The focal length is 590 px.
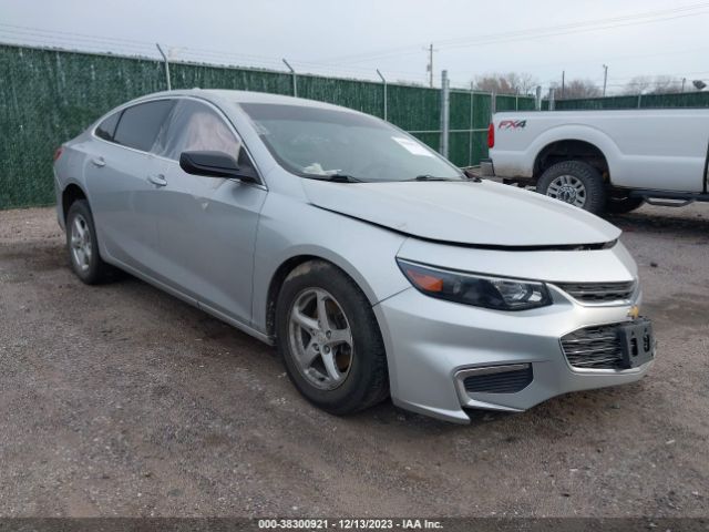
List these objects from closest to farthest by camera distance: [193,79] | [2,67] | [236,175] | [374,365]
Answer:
[374,365] → [236,175] → [2,67] → [193,79]

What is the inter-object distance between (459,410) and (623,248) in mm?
1355

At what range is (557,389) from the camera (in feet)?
8.23

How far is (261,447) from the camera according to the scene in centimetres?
269

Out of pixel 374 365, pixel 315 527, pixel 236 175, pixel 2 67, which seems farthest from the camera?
pixel 2 67

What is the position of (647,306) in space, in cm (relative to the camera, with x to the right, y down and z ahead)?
(240, 33, 484)

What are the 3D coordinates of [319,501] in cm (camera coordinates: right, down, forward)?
(-14, 92, 233)

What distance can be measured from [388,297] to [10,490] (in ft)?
5.53

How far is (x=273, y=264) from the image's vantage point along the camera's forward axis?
3.04 m

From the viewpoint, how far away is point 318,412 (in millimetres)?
2969

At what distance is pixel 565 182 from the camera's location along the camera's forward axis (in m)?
8.19

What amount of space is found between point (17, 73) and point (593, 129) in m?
8.28

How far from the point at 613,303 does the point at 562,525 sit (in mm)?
996

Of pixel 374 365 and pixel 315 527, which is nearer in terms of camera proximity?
pixel 315 527

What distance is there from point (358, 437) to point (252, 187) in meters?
1.44

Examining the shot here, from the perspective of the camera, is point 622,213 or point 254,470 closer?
point 254,470

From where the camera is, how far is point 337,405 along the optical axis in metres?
2.82

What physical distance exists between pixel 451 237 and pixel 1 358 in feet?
9.27

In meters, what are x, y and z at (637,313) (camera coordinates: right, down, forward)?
(1.34, 0.22, 2.81)

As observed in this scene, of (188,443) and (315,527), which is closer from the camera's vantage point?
(315,527)

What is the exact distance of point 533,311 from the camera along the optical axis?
2.46 meters

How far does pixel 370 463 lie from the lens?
2.58 metres

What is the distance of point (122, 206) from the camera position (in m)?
4.29
